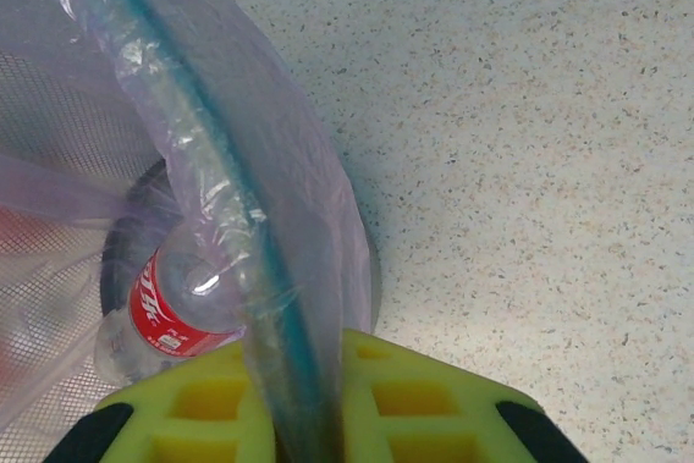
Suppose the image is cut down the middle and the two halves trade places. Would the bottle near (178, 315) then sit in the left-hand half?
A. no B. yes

A

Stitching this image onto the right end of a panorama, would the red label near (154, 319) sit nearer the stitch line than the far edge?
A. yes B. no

A

